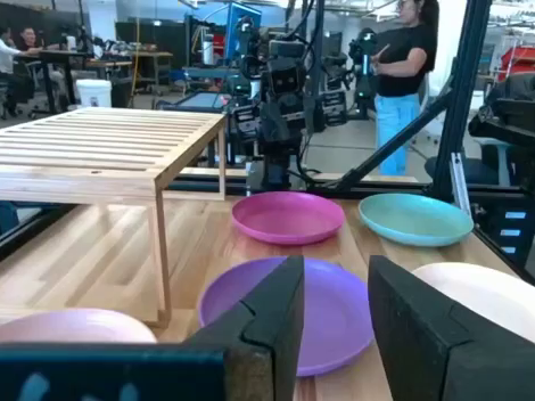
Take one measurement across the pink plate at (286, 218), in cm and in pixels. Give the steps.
Actual size ≈ 19.3 cm
Edges: (233, 218), (344, 218)
Size in the image = 344 − 233 = 111 px
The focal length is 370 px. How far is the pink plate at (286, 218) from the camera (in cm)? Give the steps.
Depth = focal length × actual size ÷ size in the image = 370 × 19.3 ÷ 111 = 64.3 cm
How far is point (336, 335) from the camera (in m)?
0.40
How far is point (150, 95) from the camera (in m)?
4.18
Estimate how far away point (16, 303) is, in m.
0.42
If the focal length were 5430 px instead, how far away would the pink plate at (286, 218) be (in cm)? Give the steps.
Depth = focal length × actual size ÷ size in the image = 5430 × 19.3 ÷ 111 = 944.1 cm
